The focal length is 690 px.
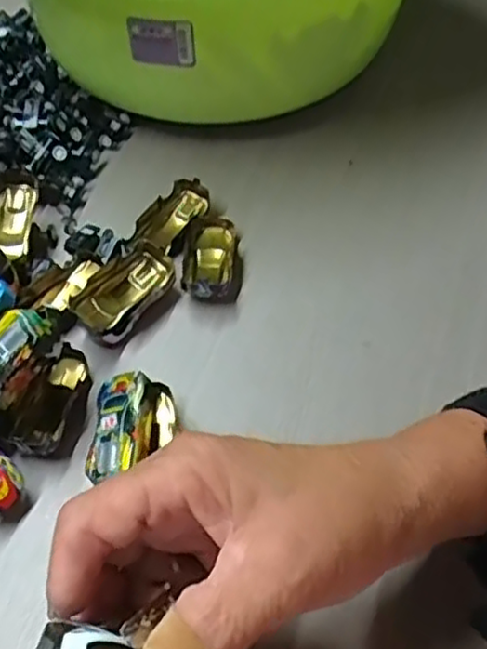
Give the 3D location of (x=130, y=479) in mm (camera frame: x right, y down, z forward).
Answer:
(-36, 49, 212)

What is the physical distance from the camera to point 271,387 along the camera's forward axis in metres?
0.365

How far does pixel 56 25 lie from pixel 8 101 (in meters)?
0.061

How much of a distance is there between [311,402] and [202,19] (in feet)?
0.728

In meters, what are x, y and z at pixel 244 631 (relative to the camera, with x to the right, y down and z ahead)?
(0.000, 0.087, 0.190)

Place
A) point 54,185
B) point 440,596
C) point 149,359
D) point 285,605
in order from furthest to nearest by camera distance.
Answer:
point 54,185
point 149,359
point 440,596
point 285,605

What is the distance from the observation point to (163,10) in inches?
15.62

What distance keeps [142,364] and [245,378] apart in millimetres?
58

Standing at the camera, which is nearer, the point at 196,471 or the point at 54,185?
the point at 196,471

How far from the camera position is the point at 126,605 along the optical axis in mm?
230

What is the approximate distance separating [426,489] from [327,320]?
0.579ft

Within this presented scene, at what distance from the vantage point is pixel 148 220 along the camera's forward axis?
1.456 feet

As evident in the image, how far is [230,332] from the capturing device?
1.260ft

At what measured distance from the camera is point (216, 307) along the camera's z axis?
395 mm

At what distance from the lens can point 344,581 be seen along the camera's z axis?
0.201 m

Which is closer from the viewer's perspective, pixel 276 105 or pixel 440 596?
pixel 440 596

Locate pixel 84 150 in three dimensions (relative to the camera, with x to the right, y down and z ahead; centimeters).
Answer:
(-11.3, -12.2, 48.3)

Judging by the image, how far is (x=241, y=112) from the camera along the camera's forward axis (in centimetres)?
47.7

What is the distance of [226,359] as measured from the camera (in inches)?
14.69

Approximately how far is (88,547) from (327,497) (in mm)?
76

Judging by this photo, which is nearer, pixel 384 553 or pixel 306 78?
pixel 384 553

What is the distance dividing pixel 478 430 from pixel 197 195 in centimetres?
25.4

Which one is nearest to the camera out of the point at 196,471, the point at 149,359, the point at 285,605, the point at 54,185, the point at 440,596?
the point at 285,605
